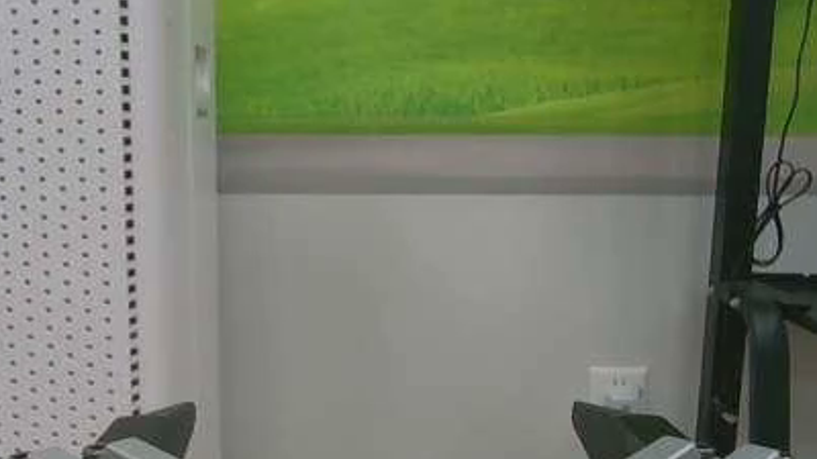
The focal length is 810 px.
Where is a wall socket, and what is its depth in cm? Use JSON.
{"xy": [615, 384], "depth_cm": 119.8}
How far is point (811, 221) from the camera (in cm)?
116.4
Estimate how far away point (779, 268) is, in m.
1.178
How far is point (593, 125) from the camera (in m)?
1.146
